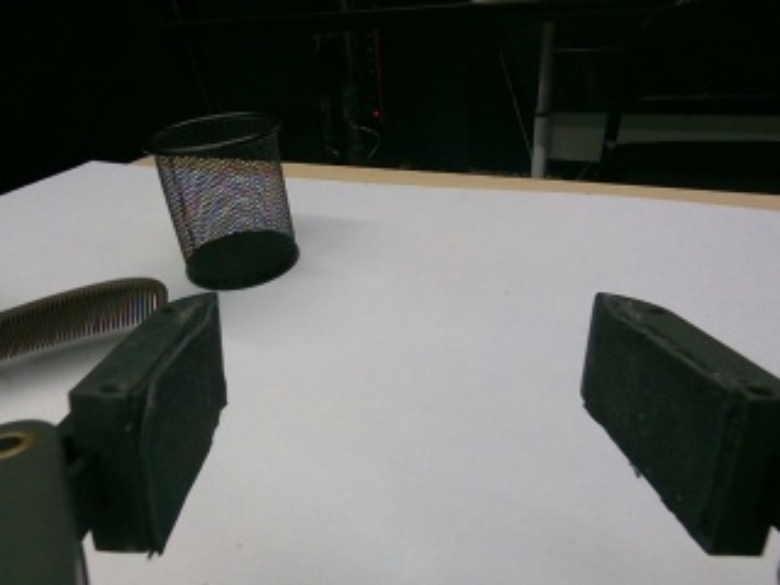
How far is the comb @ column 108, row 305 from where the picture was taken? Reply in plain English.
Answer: Close to 30.6 cm.
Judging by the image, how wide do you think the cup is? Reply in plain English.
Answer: Just about 7.3 cm.
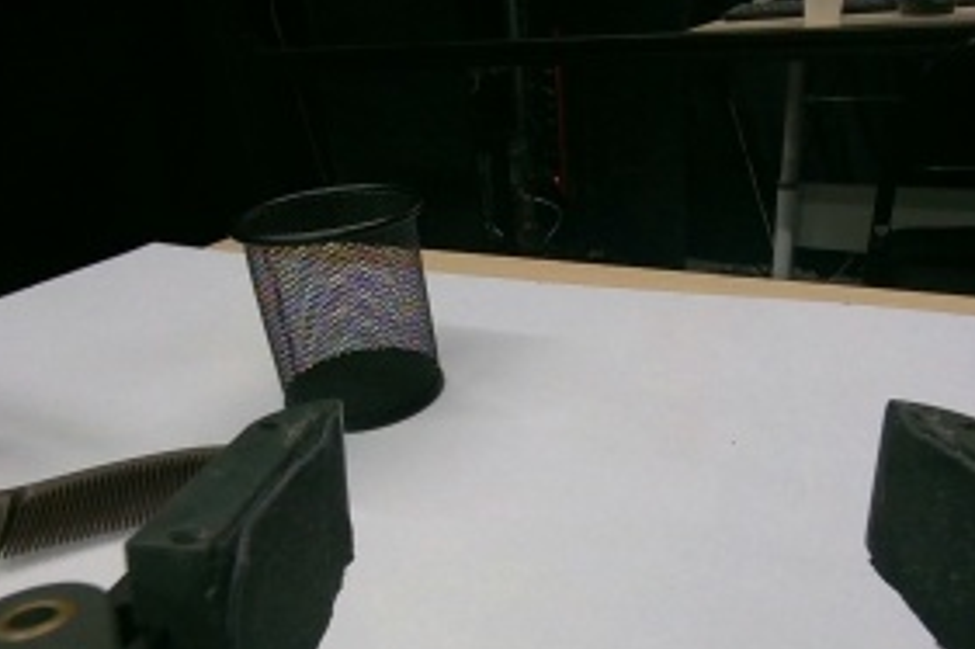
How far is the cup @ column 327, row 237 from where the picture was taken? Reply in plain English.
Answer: Close to 31.4 cm.
